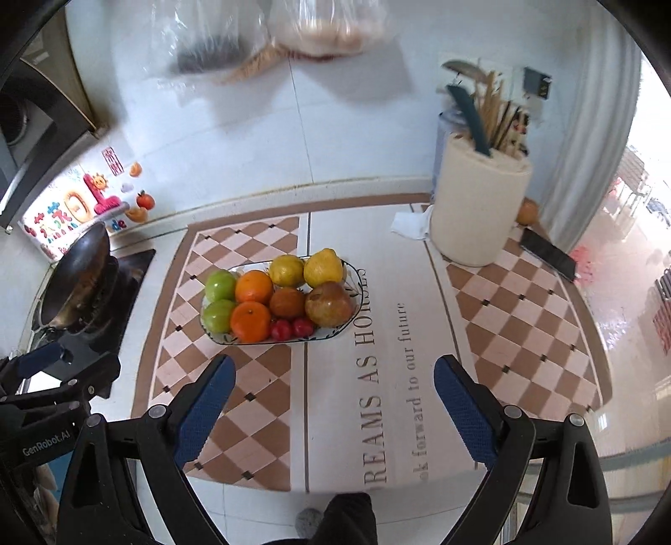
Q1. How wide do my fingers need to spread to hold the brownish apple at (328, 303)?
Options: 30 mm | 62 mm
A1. 62 mm

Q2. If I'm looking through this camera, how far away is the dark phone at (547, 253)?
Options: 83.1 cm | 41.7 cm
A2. 41.7 cm

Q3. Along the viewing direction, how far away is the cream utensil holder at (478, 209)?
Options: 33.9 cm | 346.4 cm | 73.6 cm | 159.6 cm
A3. 33.9 cm

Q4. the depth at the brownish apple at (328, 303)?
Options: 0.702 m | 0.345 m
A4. 0.345 m

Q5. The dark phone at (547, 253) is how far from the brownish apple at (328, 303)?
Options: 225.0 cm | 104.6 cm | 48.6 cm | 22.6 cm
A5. 48.6 cm

